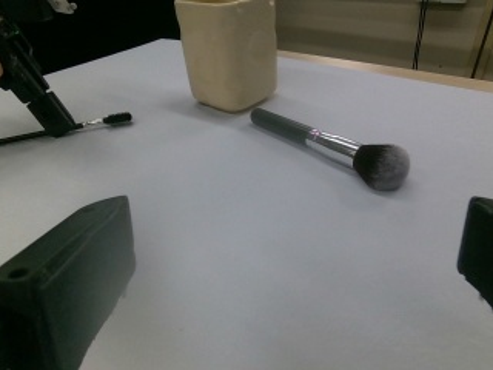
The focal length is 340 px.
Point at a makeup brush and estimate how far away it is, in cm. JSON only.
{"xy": [379, 161], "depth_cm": 23.7}
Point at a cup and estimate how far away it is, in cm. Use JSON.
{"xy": [227, 28], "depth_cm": 30.7}
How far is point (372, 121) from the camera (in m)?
0.334
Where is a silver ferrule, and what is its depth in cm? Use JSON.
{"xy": [333, 145], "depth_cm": 27.1}
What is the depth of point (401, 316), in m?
0.165
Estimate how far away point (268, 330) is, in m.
0.164
